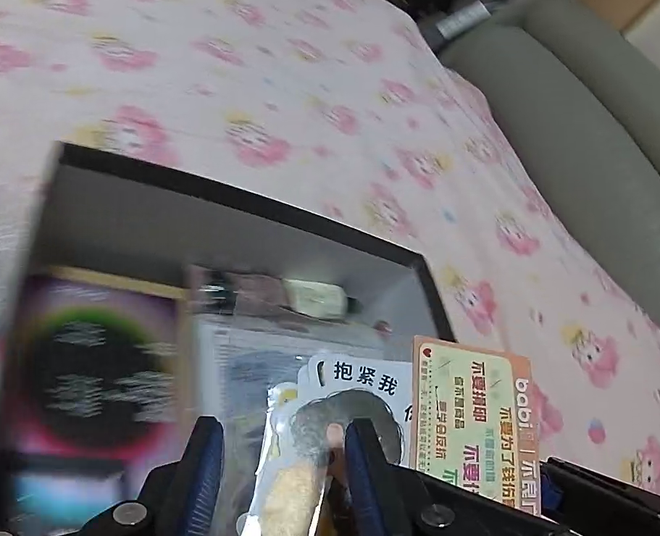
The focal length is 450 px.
Of the surface at (459, 166) and the surface at (569, 66), which one is farther from the camera?
(A) the surface at (569, 66) (B) the surface at (459, 166)
(A) the surface at (569, 66)
Camera distance of the surface at (172, 499)?
(A) 4.1 cm (B) 7.8 cm
(B) 7.8 cm
From where this photo was taken, how far away is the surface at (528, 1)?
(A) 112.1 cm (B) 58.2 cm
(A) 112.1 cm
